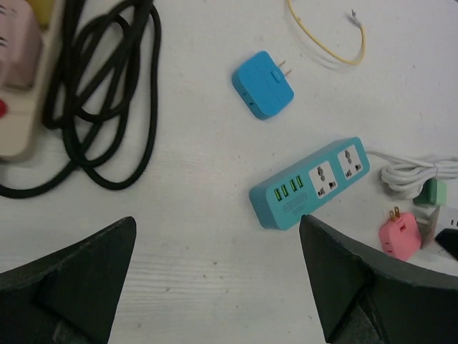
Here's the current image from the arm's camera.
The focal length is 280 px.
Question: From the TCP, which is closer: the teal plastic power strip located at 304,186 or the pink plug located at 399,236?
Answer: the teal plastic power strip

